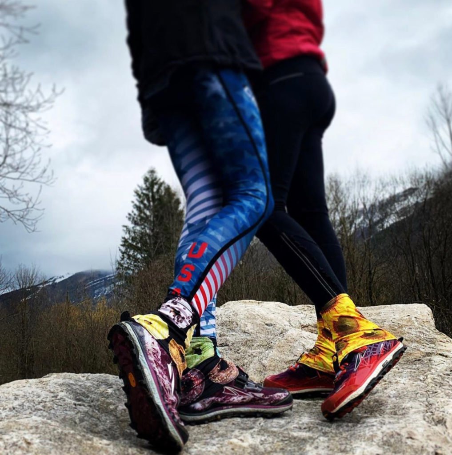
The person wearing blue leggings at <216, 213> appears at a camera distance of 156 cm.
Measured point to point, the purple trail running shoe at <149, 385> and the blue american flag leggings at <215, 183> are 53 cm apart.
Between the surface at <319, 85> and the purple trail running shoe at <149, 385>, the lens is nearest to the purple trail running shoe at <149, 385>.
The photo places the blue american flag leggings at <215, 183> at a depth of 160 cm.
